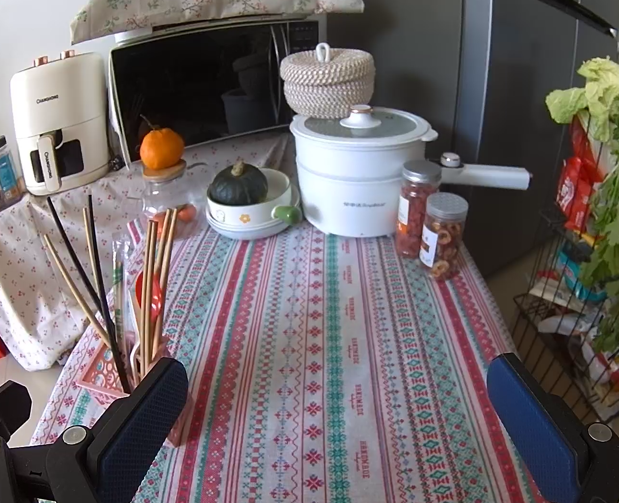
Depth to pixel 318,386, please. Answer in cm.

37.2 centimeters

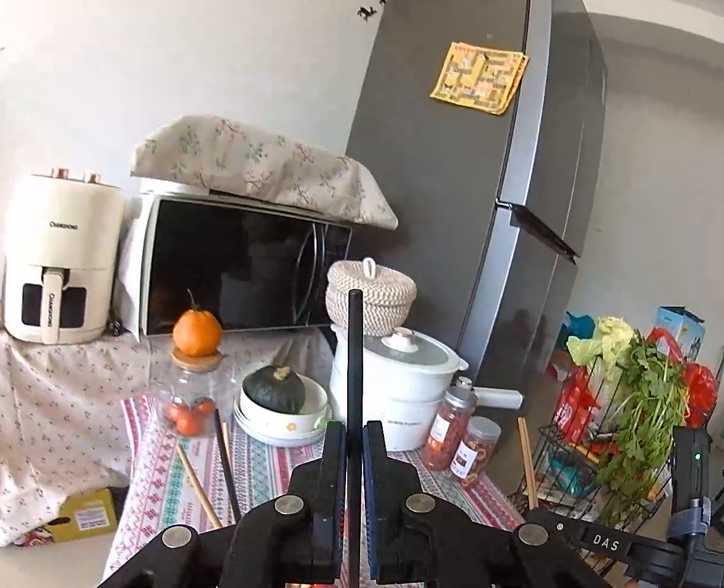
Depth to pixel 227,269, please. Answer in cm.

65.2 centimeters

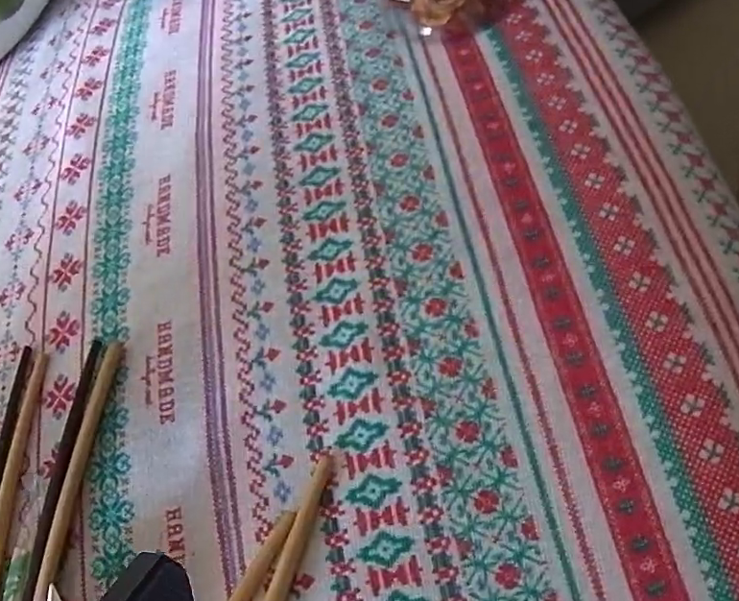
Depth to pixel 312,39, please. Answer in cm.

31.6 centimeters

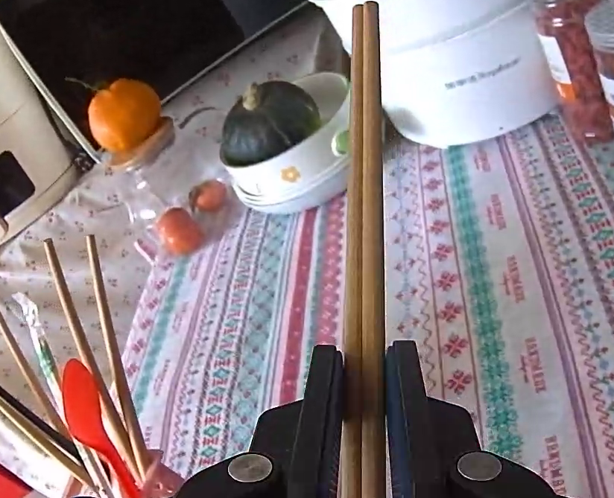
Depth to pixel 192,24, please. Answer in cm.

64.1 centimeters

